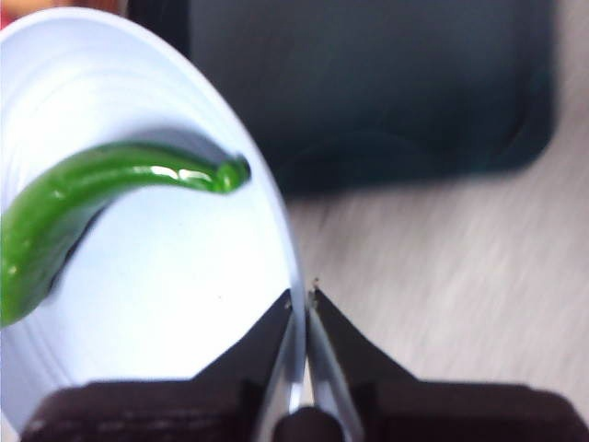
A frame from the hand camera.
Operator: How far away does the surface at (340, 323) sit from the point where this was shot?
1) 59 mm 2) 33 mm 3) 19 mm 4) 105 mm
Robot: 4
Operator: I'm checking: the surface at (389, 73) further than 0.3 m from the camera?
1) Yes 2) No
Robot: 2
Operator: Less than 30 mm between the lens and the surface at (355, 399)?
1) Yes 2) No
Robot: 2
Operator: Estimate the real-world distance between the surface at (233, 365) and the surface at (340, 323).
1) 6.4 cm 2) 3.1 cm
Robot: 2
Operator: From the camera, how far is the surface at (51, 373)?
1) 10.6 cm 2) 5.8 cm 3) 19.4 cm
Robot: 3
